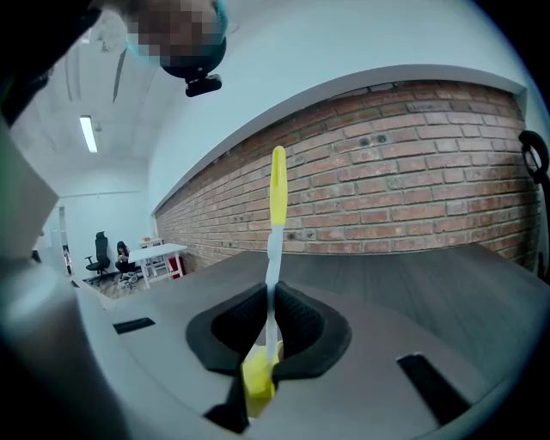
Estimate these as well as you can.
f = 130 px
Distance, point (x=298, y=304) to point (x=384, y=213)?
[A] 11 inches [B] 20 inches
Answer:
B
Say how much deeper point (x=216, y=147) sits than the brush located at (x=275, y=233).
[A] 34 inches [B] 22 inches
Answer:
B
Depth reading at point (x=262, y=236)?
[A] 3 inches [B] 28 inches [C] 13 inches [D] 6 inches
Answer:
B
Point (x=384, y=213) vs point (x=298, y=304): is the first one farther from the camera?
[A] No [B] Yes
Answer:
B
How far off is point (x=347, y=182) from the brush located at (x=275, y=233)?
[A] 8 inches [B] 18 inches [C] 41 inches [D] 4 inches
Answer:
B
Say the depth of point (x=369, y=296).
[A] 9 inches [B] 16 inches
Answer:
A
